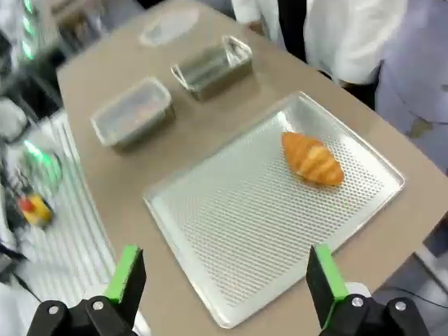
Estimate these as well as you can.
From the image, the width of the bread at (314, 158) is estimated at 73 mm.
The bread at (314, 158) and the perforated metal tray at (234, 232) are 186 mm apart.
